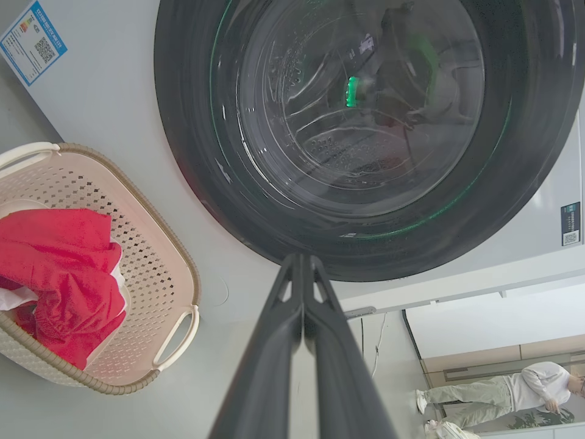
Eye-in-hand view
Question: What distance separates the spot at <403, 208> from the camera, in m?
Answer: about 0.396 m

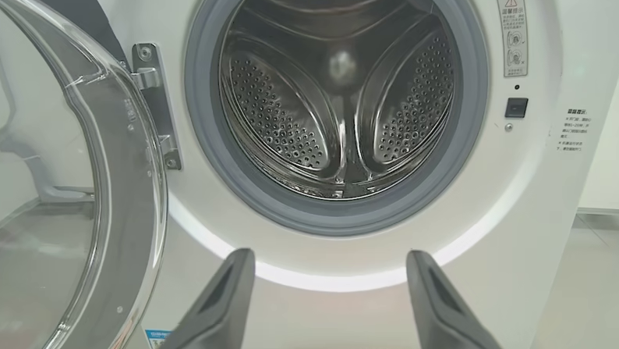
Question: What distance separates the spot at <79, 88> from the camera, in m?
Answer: about 0.297 m

